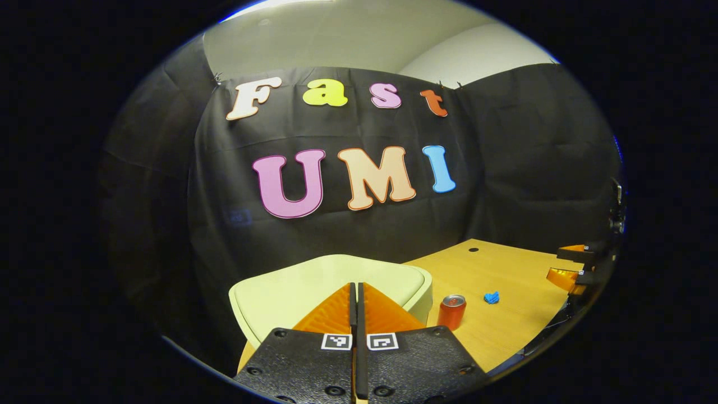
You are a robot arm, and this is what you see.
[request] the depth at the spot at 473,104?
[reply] Somewhere near 81.8 cm.
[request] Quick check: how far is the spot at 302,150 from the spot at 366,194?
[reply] ~33.8 cm
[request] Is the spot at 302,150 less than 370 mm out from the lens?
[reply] No.
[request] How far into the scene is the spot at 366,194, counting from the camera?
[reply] Depth: 73.0 cm.
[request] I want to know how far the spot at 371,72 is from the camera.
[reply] The spot at 371,72 sits about 80.9 cm away.
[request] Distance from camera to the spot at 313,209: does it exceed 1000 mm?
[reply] No.
